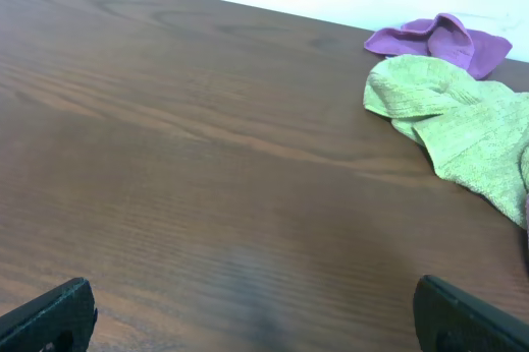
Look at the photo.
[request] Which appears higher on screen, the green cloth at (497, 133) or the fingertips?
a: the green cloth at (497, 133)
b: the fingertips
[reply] a
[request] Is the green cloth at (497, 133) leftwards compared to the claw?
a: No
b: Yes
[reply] a
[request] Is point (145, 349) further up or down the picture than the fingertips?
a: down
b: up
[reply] a
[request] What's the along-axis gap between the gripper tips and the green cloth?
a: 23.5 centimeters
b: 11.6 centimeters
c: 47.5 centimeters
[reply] a
